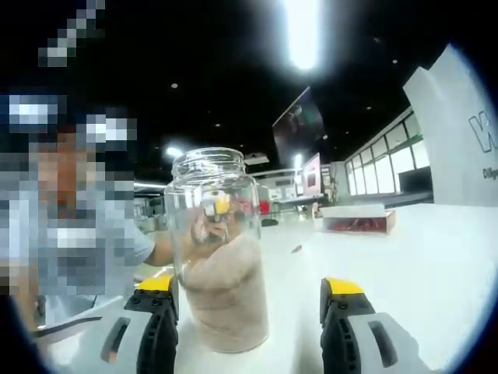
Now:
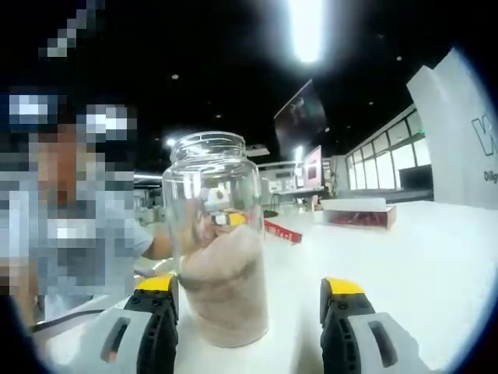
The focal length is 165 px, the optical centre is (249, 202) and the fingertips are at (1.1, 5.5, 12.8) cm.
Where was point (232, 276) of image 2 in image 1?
[233, 285]
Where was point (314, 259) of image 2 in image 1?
[314, 265]
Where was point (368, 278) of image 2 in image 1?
[366, 283]
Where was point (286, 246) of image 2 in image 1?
[286, 254]
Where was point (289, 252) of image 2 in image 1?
[289, 259]
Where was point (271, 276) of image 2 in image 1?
[271, 283]
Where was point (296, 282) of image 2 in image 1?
[296, 288]
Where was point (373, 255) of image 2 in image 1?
[372, 261]
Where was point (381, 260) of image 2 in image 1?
[380, 265]
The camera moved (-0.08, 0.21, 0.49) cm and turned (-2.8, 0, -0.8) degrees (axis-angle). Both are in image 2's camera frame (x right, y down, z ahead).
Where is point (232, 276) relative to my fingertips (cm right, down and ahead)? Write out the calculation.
Match in image 1: (233, 285)
Lens distortion: small
With the camera's turn undone = (233, 285) rotated by (2.8, 0, 0.8) degrees = (232, 275)
Parallax in y = 275 - 276 = -1 px, too small to triangulate
Depth ≈ 9.8 cm
Right of the camera ≈ -1.1 cm
Down from the camera ≈ 4.7 cm
Offset = (right, down, depth) - fingertips = (-1.1, 4.7, 9.8) - (1.1, 5.5, 12.8) = (-2.2, -0.8, -3.0) cm
Is that point where the fingertips would close? maybe
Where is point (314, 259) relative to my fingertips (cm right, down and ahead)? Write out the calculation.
Match in image 1: (314, 265)
Lens distortion: too large to triangulate
Depth ≈ 27.1 cm
Right of the camera ≈ 12.0 cm
Down from the camera ≈ 10.2 cm
Offset = (right, down, depth) - fingertips = (12.0, 10.2, 27.1) - (1.1, 5.5, 12.8) = (10.9, 4.7, 14.3) cm
Is that point where the fingertips would close? no
